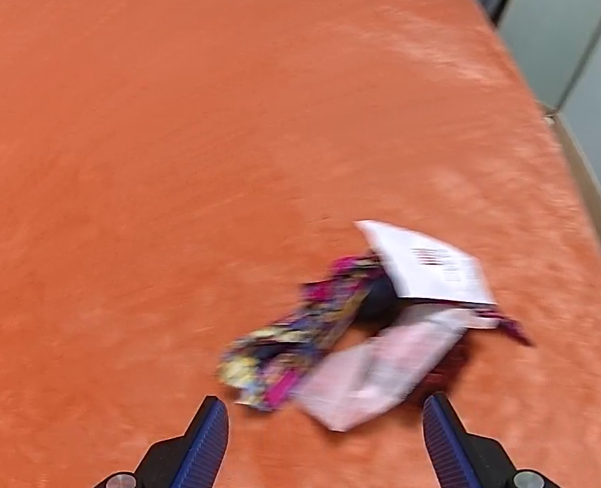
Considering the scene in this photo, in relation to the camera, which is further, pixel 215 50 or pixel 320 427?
pixel 215 50

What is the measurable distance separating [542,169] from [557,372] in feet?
1.012

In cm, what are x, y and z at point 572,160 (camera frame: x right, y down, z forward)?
(121.0, -41.3, 157.1)

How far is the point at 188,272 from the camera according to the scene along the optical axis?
0.282 meters

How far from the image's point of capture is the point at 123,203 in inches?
12.15

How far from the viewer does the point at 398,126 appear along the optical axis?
0.455 meters

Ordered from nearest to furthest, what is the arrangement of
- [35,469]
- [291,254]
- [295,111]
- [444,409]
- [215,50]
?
[444,409]
[35,469]
[291,254]
[295,111]
[215,50]

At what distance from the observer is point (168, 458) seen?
0.084m

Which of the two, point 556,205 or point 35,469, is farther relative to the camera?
point 556,205

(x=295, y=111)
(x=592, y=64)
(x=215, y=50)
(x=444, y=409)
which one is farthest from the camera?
(x=592, y=64)

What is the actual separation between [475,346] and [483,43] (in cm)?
76.7

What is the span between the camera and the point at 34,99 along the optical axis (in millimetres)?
377

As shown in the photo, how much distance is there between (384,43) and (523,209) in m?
0.368

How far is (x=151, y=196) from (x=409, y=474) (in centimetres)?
27.5

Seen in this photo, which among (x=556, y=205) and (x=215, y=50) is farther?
(x=215, y=50)

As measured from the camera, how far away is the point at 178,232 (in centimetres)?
30.2

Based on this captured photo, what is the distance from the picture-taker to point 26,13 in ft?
1.726

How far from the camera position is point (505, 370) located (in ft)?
0.919

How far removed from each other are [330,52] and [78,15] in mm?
407

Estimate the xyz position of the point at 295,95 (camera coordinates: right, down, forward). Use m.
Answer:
(-0.007, -0.169, 0.453)

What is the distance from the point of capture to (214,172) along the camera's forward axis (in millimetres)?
350

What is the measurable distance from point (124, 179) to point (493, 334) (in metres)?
0.325

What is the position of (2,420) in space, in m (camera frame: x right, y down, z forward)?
(-0.182, 0.098, 0.187)
